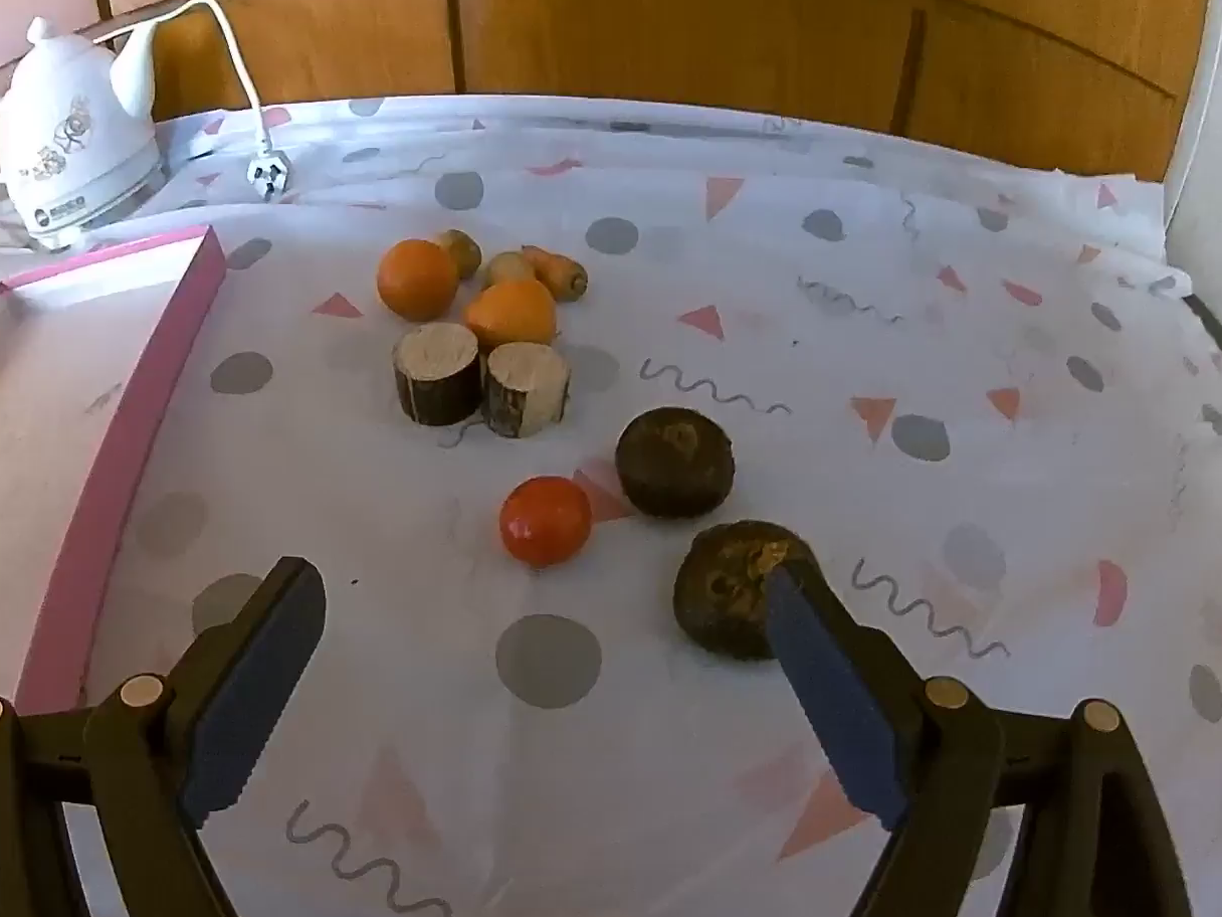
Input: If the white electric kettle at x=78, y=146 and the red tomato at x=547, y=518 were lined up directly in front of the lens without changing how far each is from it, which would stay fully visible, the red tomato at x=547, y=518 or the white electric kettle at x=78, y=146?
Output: the red tomato
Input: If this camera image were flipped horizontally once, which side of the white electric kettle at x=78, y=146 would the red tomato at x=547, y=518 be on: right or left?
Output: left
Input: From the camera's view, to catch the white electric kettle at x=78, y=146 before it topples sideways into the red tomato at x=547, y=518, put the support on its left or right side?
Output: right
